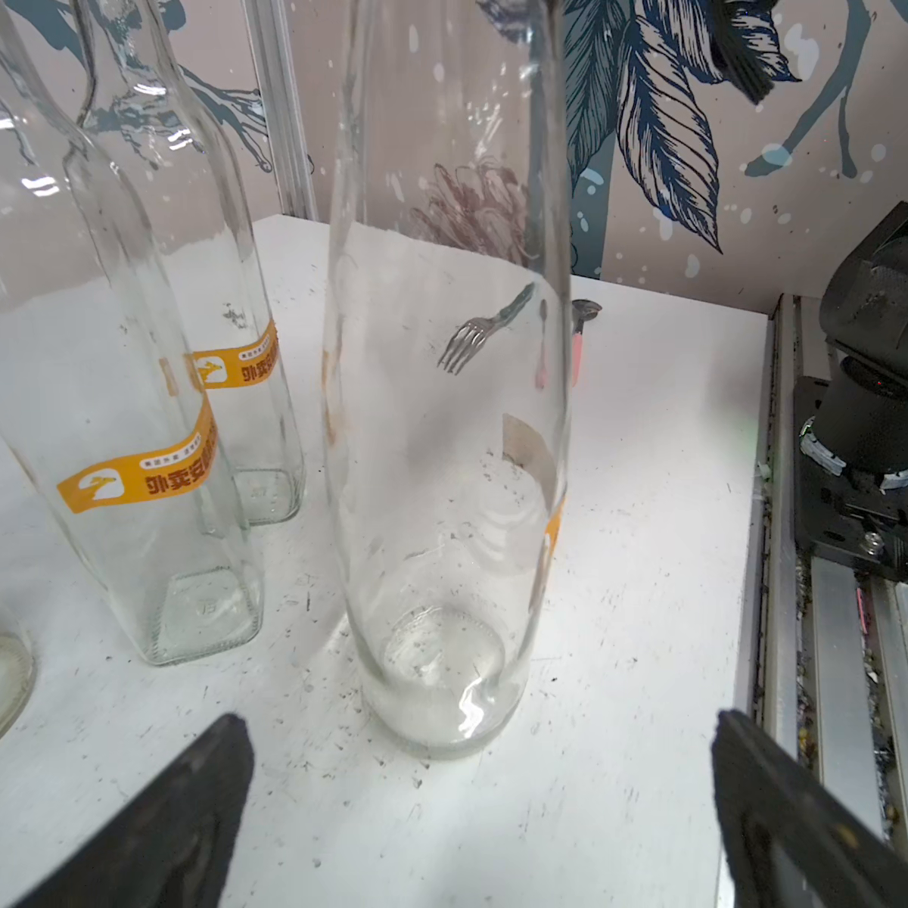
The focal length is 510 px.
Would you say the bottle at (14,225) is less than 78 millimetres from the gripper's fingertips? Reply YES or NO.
NO.
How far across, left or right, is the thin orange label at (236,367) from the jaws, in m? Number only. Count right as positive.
-0.116
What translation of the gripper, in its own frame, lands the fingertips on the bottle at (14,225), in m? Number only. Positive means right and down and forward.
(-0.121, -0.076, 0.081)
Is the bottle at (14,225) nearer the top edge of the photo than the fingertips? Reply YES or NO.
YES.
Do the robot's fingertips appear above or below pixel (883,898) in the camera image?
Above.
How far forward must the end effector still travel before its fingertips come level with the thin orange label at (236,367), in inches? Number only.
6.8
